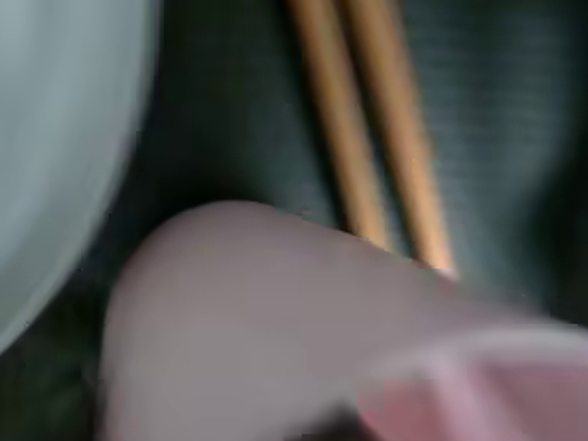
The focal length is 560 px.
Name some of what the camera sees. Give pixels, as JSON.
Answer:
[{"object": "cup", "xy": [330, 316]}]

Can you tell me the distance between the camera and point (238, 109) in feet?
0.46

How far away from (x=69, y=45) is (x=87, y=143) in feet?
0.07

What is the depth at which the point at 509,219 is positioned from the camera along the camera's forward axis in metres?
0.18

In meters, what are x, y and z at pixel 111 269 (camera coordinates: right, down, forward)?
(-0.047, 0.013, 0.139)

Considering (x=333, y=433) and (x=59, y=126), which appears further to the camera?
(x=59, y=126)

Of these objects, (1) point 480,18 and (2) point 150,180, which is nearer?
(2) point 150,180

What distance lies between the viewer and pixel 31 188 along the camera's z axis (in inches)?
4.67

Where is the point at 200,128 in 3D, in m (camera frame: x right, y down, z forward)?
(-0.023, -0.023, 0.138)

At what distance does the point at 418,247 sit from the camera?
6.73 inches

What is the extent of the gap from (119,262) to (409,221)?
0.08m

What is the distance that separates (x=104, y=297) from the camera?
0.14 metres

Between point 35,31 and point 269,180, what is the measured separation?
2.69 inches

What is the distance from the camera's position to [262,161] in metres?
0.15

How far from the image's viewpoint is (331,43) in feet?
0.47

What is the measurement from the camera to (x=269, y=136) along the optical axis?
14.6 centimetres

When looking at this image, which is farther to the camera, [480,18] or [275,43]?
[480,18]
